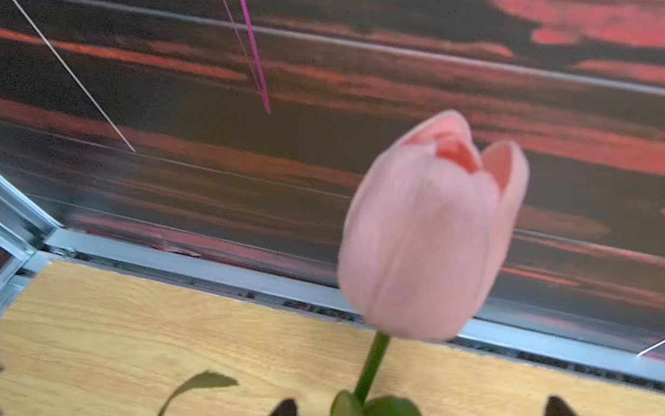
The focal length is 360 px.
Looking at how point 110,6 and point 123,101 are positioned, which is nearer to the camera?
point 110,6

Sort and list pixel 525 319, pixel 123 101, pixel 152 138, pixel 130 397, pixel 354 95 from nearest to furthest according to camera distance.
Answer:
pixel 354 95, pixel 123 101, pixel 152 138, pixel 525 319, pixel 130 397

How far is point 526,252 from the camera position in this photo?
0.768ft

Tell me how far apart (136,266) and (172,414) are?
164 millimetres

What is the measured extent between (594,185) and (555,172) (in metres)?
0.02

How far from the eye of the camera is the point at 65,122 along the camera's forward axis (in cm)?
31.1

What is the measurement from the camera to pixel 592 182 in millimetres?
169

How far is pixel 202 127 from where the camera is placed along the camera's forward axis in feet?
0.84

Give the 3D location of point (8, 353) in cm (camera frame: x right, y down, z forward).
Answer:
(-28.1, 12.3, 39.9)

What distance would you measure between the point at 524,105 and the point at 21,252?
546mm

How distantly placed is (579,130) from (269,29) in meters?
0.15

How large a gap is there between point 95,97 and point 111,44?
59 mm

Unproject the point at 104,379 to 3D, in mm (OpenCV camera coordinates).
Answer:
(-192, 141, 370)

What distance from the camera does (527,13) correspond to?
0.12m

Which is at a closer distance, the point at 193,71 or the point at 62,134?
the point at 193,71

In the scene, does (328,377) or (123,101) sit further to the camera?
(328,377)

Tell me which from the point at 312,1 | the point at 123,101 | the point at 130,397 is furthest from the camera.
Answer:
the point at 130,397

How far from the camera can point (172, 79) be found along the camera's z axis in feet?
0.76

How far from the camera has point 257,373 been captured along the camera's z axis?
0.35 meters

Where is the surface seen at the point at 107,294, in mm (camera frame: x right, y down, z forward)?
(-216, 82, 420)

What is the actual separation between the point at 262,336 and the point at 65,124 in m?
0.22

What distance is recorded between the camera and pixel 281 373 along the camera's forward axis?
13.55 inches

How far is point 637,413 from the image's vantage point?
0.27 meters
